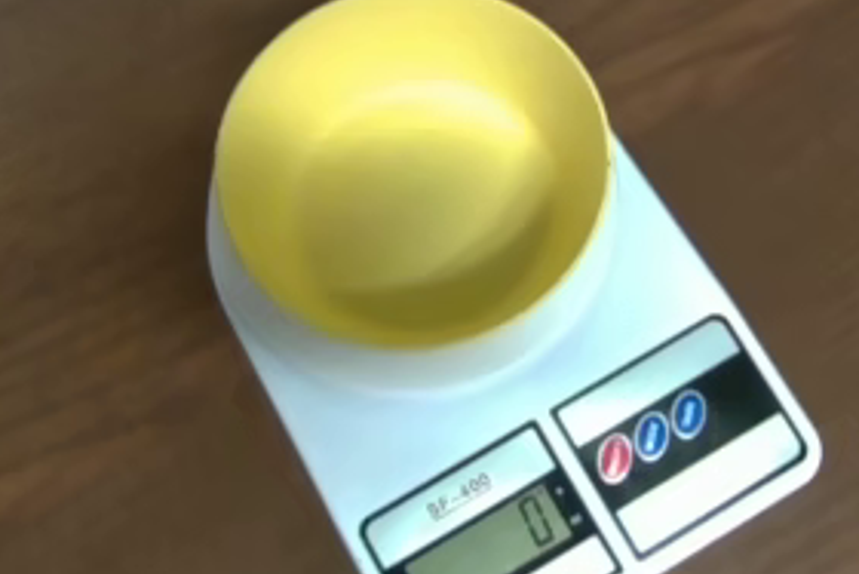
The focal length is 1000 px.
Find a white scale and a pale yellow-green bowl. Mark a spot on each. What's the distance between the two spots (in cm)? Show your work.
White scale: at (538, 458), depth ≈ 32.6 cm
Pale yellow-green bowl: at (415, 133), depth ≈ 34.3 cm
Gap in the image plane ≈ 11.5 cm
Depth gap = 34.3 − 32.6 = 1.7 cm
Total distance = √(gap in the image plane² + depth gap²) = √(11.5² + 1.7²) = 11.6 cm
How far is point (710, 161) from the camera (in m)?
0.38
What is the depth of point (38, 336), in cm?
37.5
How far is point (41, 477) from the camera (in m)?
0.36
